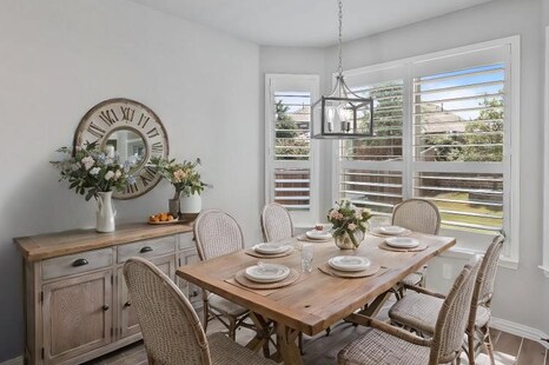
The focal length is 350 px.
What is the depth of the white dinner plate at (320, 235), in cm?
287.3
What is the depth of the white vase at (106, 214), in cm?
271.1
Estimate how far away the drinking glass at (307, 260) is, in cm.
204.1
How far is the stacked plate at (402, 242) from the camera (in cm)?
261.2
